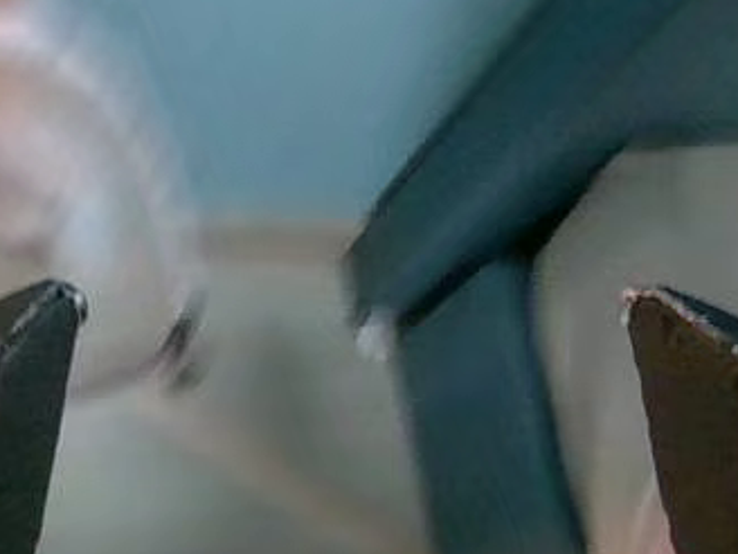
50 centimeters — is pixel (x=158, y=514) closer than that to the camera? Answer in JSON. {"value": false}
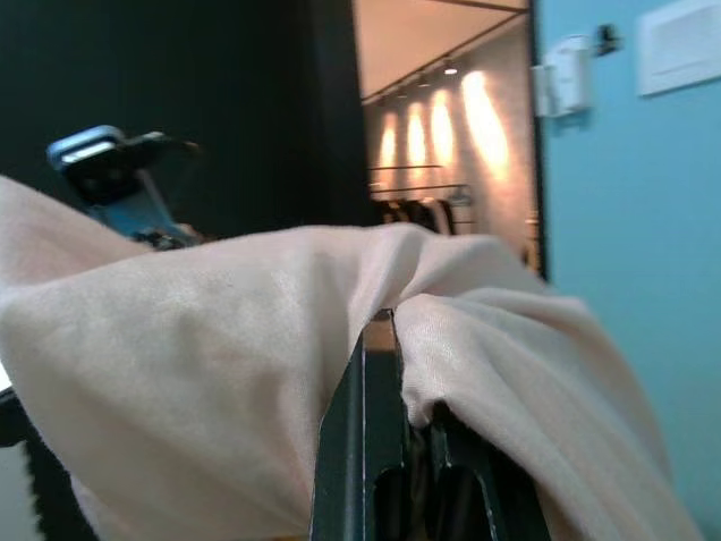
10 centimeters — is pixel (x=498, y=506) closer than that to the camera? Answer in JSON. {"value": true}
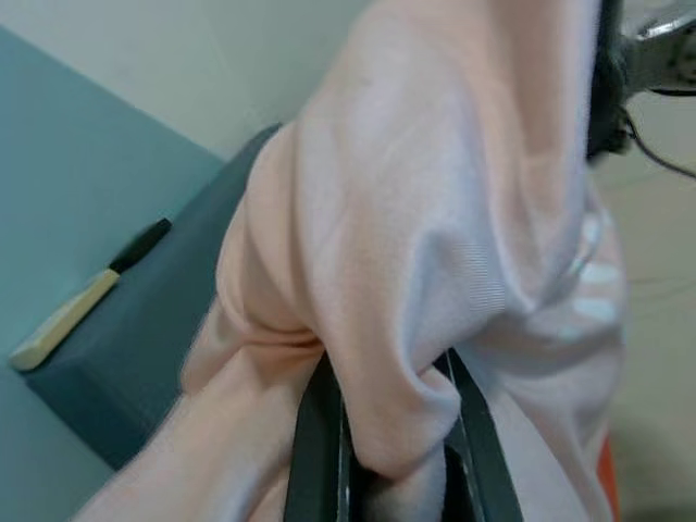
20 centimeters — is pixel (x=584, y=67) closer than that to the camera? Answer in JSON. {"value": true}
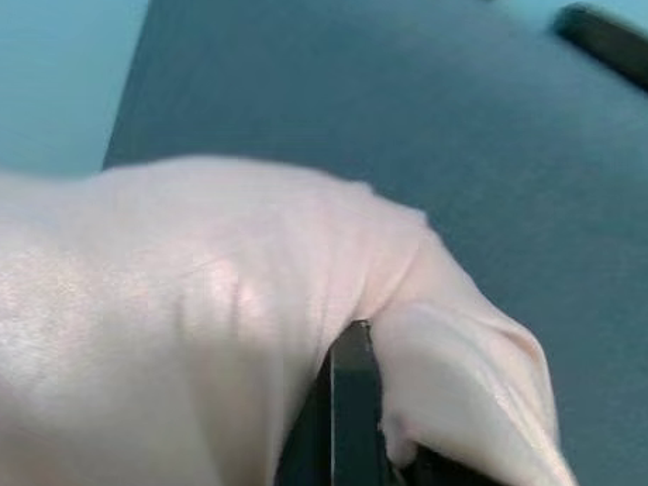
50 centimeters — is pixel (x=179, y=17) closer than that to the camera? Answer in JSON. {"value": true}
